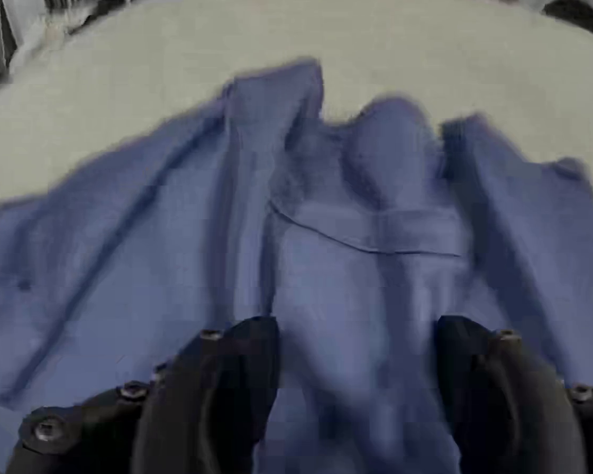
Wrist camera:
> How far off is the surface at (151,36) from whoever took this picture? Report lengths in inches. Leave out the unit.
12.6
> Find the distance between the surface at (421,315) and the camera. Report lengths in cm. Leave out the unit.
12.8
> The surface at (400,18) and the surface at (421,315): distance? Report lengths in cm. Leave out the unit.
40.1
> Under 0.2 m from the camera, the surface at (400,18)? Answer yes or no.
no
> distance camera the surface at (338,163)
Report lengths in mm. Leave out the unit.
163
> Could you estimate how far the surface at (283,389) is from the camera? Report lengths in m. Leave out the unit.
0.127
